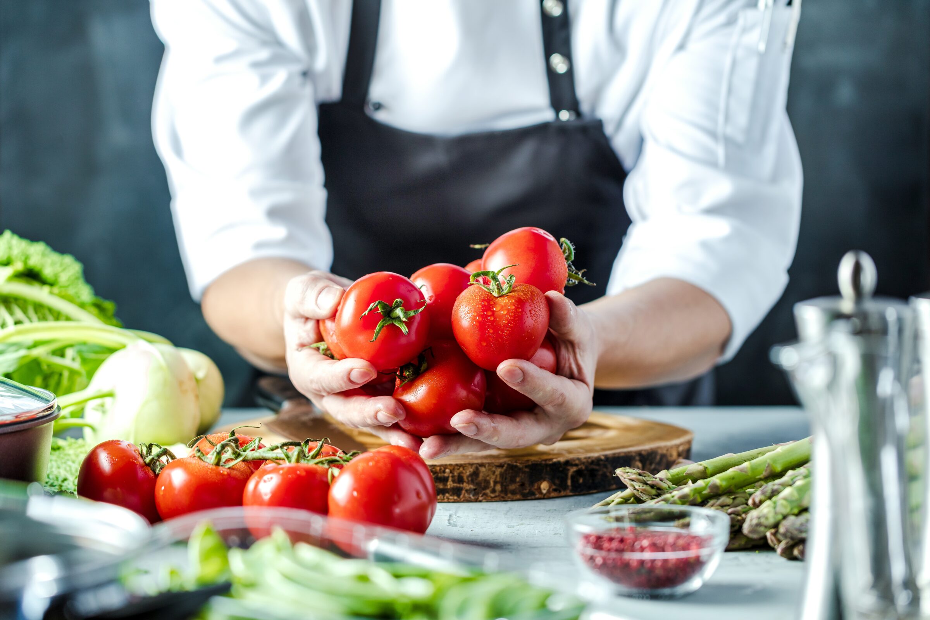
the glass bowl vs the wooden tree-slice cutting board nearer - The glass bowl
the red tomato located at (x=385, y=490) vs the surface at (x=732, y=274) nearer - The red tomato located at (x=385, y=490)
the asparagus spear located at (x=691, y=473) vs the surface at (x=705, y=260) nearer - The asparagus spear located at (x=691, y=473)
